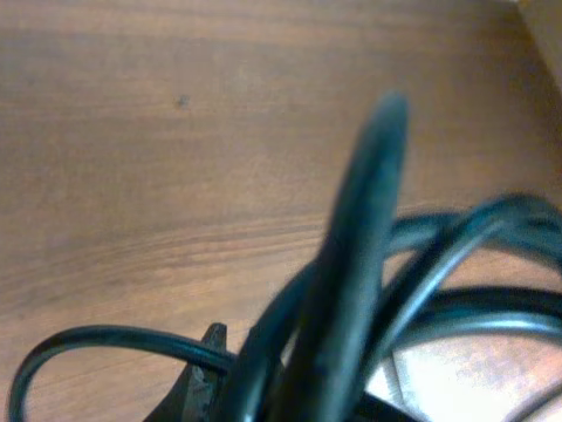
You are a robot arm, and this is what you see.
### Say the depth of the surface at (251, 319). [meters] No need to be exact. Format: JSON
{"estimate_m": 0.37}

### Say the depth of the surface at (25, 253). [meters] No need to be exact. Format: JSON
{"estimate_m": 0.30}

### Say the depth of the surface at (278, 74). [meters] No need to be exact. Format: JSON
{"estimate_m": 0.49}

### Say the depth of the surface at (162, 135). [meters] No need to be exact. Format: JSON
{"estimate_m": 0.39}

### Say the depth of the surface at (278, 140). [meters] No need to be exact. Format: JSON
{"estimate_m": 0.46}

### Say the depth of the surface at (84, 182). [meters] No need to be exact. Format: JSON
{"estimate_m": 0.34}

